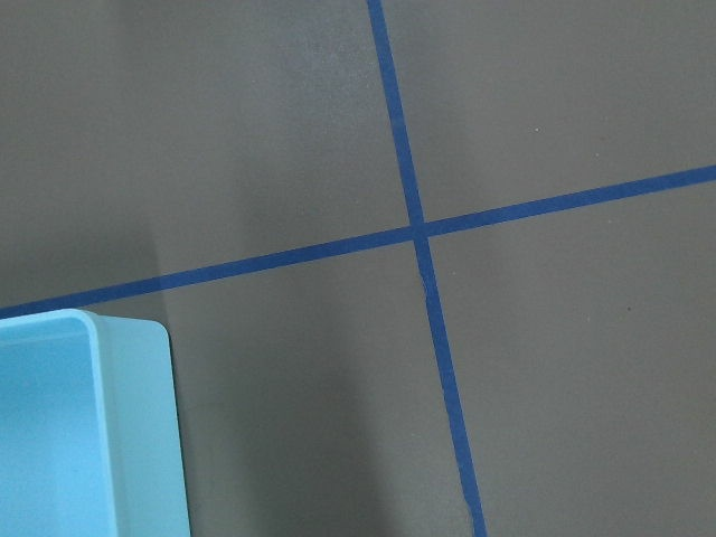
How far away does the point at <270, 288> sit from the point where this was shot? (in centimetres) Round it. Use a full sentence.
The distance from the camera to the point at <270, 288> is 37 cm.

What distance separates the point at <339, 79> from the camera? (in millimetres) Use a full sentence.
The distance from the camera to the point at <339, 79> is 379 mm.

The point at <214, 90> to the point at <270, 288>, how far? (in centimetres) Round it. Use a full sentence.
A string stretched from the point at <214, 90> to the point at <270, 288> would measure 15 cm.

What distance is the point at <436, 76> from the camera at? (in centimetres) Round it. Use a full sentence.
The range from the camera to the point at <436, 76> is 37 cm.

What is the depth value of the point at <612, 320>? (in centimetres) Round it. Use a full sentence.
The point at <612, 320> sits 35 cm from the camera.

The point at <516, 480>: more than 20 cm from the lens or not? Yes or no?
Yes.

